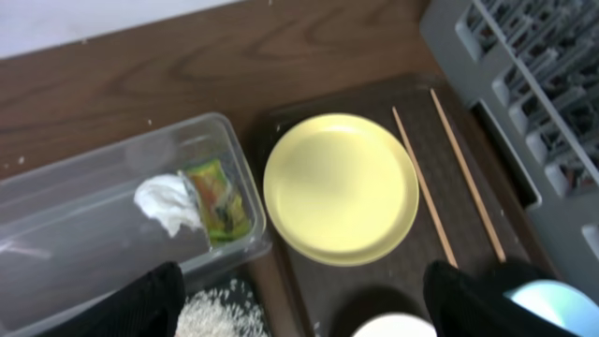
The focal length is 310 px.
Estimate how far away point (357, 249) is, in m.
0.350
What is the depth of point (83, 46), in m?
0.432
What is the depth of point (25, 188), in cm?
28.2
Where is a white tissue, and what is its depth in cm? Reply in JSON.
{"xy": [163, 200], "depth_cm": 33.1}
